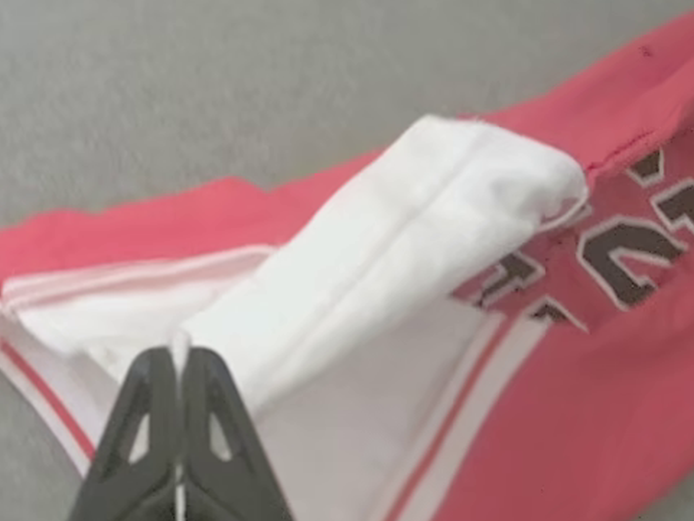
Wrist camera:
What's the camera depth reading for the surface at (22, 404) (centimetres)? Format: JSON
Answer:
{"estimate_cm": 20.5}
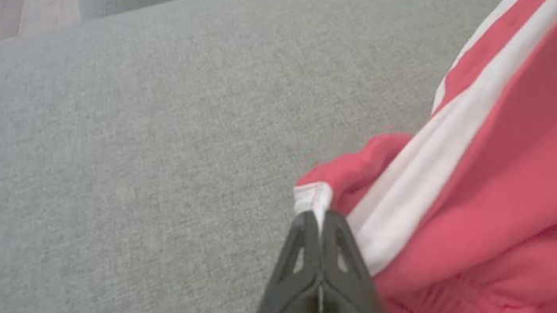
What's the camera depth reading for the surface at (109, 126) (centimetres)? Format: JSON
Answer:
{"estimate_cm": 20.3}
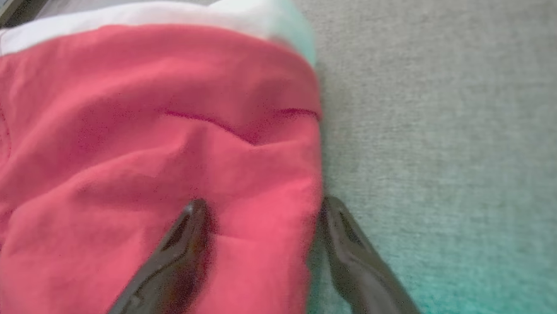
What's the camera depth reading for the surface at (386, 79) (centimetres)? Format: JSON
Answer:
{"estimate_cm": 11.6}
